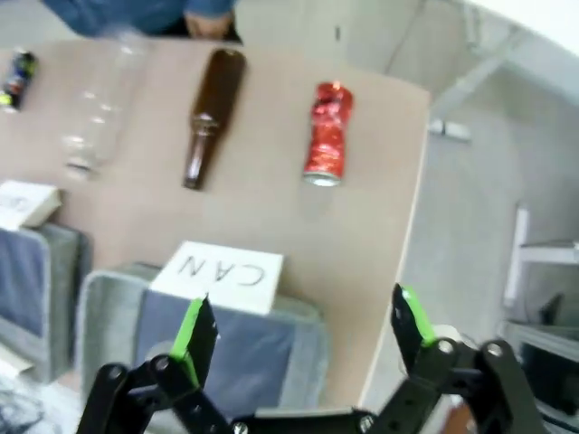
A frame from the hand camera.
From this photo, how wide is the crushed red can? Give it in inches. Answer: Around 1.7 in, I'd say.
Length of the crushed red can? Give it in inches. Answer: Looks like 5.3 in.
